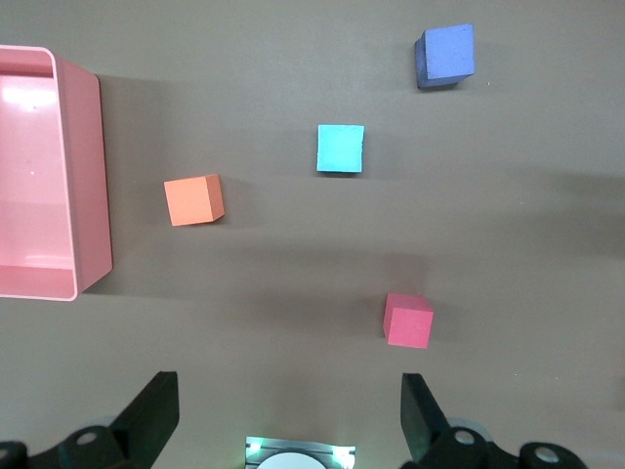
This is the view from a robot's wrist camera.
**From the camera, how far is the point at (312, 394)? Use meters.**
about 0.644 meters

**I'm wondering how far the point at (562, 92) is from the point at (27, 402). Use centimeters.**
about 100.5 centimeters

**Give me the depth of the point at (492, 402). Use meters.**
about 0.632 meters

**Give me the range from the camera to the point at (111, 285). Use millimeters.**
about 618 millimeters

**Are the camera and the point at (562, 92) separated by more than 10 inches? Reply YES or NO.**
YES

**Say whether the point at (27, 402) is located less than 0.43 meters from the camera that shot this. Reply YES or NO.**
NO

